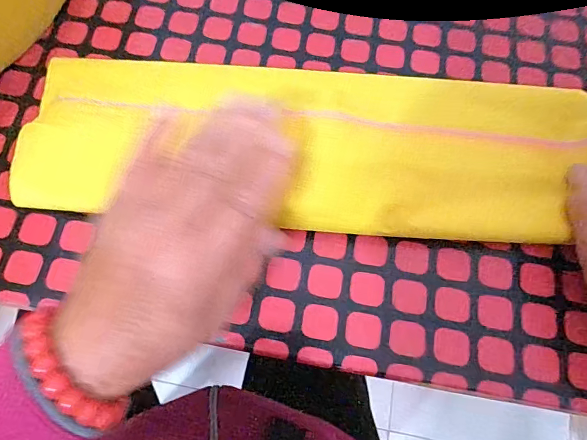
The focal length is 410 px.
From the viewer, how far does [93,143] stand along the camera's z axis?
25.0cm

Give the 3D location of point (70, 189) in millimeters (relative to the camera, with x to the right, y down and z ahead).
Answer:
(-139, -19, 248)

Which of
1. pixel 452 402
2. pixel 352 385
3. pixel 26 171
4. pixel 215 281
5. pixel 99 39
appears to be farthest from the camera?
pixel 452 402

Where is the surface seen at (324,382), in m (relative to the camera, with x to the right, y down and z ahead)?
(0.037, 0.197, 0.502)

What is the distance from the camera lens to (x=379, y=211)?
248 mm

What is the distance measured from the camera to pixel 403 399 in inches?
40.21

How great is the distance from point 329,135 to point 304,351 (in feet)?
0.420

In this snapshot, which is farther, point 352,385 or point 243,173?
point 352,385

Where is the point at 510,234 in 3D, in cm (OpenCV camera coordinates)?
(13.3, 0.9, 26.4)

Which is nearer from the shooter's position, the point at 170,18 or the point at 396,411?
the point at 170,18

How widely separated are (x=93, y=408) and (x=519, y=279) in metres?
0.252

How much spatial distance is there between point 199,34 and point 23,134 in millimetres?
143

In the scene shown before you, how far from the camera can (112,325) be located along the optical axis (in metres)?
0.180

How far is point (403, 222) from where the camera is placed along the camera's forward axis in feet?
0.829

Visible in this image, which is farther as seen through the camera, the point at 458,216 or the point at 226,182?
the point at 458,216

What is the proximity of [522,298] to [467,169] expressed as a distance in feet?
0.281

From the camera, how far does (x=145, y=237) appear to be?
0.587ft

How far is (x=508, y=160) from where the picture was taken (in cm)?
26.8

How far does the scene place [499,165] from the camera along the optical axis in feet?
0.878

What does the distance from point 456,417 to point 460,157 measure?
951 mm

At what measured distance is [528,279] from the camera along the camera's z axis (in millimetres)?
266

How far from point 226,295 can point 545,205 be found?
0.203 metres

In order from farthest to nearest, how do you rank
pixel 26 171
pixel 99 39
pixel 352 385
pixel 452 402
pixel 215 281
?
pixel 452 402, pixel 352 385, pixel 99 39, pixel 26 171, pixel 215 281
